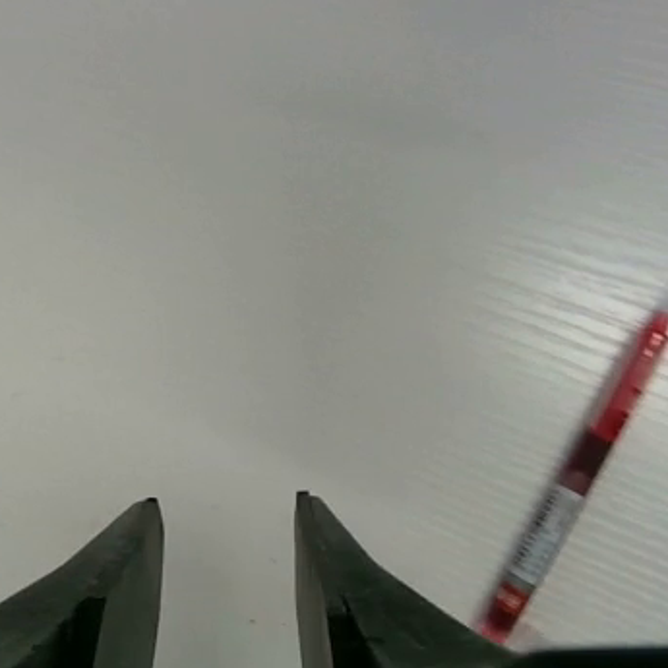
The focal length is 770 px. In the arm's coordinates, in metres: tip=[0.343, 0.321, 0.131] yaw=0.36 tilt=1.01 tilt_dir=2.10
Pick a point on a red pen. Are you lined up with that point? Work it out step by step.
Red pen: pixel (556, 512)
Where the gripper would land if lowered straight down: (322, 510)
Error right in the image ≈ 0.070 m
Error up in the image ≈ -0.001 m
Image right, in the arm's axes = (cos(yaw), sin(yaw)) = (cos(0.36), sin(0.36)) = (0.936, 0.352)
Image up, in the arm's axes = (-sin(yaw), cos(yaw)) = (-0.352, 0.936)
Move = error right × image right + error up × image up = 0.070 × (0.936, 0.352) + (-0.001) × (-0.352, 0.936) = (0.066, 0.024) m
Target = tip + move = (0.343, 0.321) + (0.066, 0.024) = (0.409, 0.345) m
Length of the move = √(0.066² + 0.024²) = 0.070 m
Lined up (within 0.02 m)? 0.070 ≥ 0.02, so no
